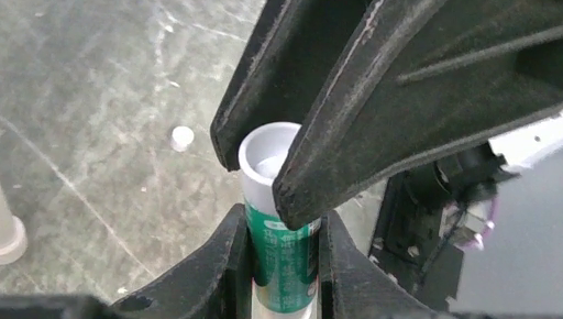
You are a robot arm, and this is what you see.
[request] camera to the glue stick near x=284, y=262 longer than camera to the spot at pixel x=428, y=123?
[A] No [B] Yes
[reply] [B]
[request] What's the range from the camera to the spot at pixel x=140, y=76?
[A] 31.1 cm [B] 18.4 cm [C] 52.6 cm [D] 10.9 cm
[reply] [C]
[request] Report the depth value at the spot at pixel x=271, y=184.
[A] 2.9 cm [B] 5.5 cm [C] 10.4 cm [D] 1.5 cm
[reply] [C]
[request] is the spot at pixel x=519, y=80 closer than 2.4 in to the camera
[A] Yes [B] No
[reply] [B]
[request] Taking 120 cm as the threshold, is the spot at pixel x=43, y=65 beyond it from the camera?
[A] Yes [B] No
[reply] [B]
